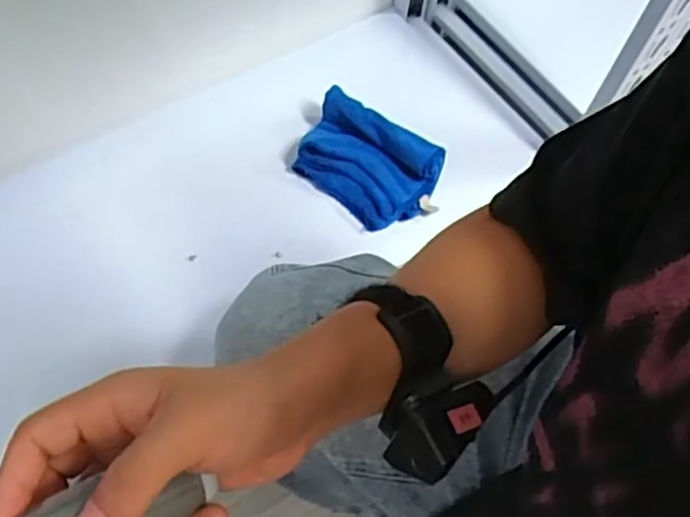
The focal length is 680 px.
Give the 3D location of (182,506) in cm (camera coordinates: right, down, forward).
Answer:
(-6.8, 10.4, 28.1)

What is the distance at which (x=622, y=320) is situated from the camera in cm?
32.2

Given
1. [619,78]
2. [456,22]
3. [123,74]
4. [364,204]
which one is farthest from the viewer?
[456,22]

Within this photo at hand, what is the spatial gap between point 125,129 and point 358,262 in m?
0.408

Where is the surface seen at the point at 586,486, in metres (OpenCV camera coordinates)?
(0.124, 0.118, 0.357)

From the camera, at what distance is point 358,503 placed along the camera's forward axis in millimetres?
624

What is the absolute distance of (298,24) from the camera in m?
1.141

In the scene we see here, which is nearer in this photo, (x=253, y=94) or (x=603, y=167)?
(x=603, y=167)

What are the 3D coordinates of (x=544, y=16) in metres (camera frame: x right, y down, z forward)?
(0.380, -0.465, 1.343)

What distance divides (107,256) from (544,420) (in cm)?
58.9

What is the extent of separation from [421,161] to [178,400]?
2.199ft

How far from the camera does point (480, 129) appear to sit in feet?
3.368

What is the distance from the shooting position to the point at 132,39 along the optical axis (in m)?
0.948

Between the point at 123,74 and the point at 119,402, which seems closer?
the point at 119,402

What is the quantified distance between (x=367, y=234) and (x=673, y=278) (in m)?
0.599

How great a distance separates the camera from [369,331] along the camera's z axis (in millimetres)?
331

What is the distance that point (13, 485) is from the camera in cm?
26.4

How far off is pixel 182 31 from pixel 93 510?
2.832 feet

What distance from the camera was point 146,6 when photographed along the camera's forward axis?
90.9 cm

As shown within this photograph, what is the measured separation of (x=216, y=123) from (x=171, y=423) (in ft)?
2.387

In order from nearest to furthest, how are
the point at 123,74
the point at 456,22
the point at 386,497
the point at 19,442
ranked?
the point at 19,442 < the point at 386,497 < the point at 123,74 < the point at 456,22

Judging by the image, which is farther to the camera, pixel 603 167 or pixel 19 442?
pixel 603 167

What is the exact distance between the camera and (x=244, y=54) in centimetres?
111.4
